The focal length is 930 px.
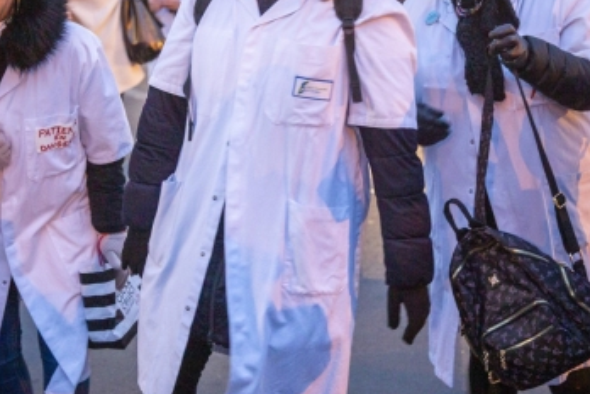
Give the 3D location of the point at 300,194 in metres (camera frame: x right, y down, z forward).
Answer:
(0.02, -0.01, 2.53)

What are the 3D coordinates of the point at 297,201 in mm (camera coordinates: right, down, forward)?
(7, 11, 2530)

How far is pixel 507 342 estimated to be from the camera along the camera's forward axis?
2.45m

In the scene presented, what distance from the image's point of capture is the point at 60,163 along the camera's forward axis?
298 cm

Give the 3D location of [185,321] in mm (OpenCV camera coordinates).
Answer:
(-302, 344, 2608)

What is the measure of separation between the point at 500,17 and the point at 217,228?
113 centimetres

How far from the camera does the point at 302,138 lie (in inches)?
98.8

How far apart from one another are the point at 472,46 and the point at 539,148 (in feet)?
1.34

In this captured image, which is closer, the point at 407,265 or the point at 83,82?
the point at 407,265

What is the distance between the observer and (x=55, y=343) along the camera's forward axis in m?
3.00

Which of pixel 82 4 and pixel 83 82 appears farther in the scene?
pixel 82 4

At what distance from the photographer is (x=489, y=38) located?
9.31 ft

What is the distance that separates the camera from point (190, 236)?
8.56ft

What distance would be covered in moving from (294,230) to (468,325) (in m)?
0.54

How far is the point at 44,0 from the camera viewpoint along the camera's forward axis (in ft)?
9.70

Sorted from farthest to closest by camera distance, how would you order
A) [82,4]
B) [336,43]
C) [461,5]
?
[82,4] → [461,5] → [336,43]

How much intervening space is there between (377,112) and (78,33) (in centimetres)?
113

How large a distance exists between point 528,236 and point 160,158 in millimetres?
1187

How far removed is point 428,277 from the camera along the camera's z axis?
2539mm

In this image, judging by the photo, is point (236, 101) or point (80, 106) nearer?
point (236, 101)

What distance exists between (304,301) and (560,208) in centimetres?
85

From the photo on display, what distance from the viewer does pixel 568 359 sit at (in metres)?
2.47

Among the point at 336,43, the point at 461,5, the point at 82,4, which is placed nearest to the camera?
the point at 336,43
